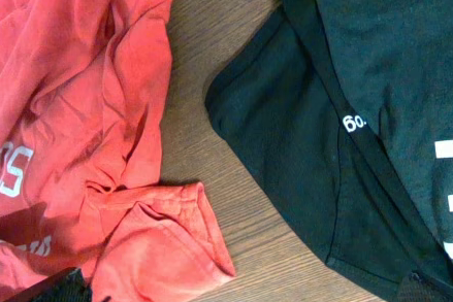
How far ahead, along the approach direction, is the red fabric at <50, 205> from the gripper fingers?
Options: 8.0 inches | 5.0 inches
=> 8.0 inches
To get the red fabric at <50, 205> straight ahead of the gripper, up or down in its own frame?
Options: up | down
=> down
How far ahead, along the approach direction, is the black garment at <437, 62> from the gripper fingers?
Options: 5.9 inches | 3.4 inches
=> 5.9 inches
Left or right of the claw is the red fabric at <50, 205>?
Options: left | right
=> left
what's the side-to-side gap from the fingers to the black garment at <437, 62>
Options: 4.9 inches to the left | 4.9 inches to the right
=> 4.9 inches to the right
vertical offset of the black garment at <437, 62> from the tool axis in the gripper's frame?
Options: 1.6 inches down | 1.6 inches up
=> 1.6 inches up
